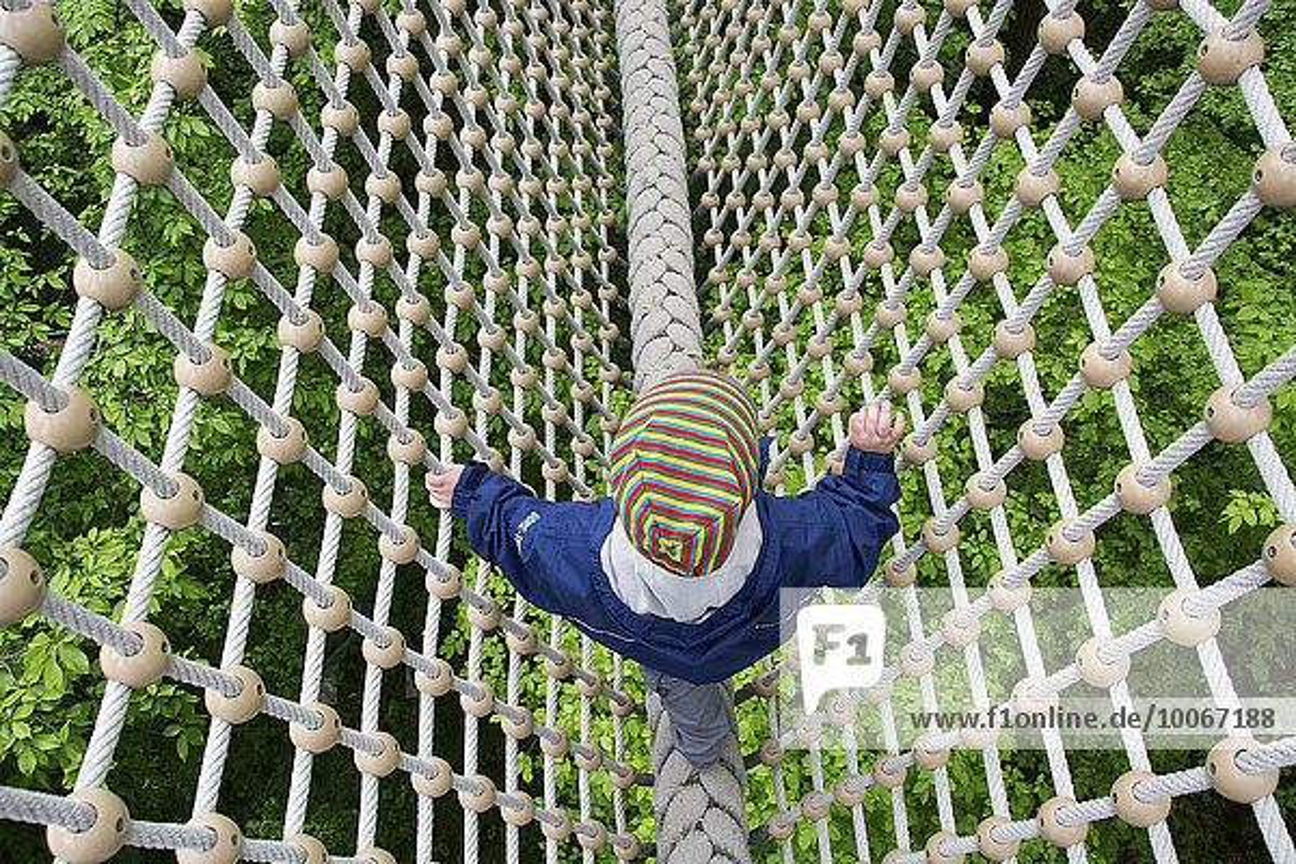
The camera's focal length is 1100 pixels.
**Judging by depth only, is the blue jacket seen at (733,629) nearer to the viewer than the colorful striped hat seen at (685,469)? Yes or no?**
no

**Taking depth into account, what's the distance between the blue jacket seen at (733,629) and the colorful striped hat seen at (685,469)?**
27.8 cm

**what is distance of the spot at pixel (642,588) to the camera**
123.7 cm

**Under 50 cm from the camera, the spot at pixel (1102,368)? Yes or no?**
no

